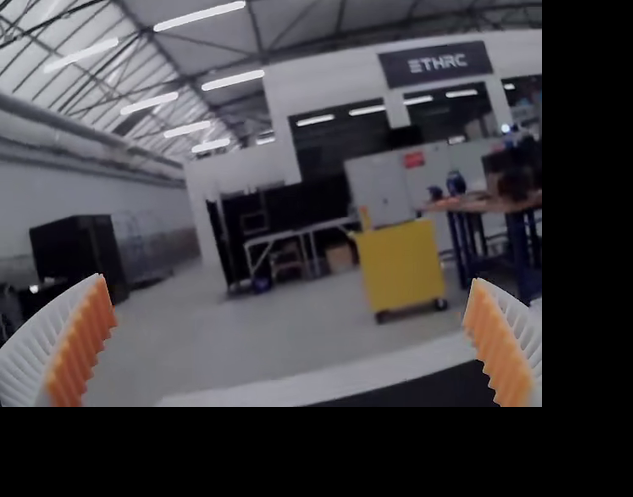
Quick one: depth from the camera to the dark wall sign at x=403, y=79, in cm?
around 615 cm
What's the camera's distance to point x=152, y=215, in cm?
around 847 cm
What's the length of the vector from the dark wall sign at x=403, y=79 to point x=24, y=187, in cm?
around 587 cm
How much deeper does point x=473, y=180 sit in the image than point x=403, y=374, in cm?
around 435 cm
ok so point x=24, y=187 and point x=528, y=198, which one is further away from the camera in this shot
point x=24, y=187
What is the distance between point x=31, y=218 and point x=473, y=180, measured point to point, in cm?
around 628 cm
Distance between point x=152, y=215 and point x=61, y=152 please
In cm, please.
around 230 cm
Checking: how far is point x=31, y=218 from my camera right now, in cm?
around 614 cm
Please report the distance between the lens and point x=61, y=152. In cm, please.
around 681 cm
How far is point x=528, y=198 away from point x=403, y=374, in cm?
around 241 cm
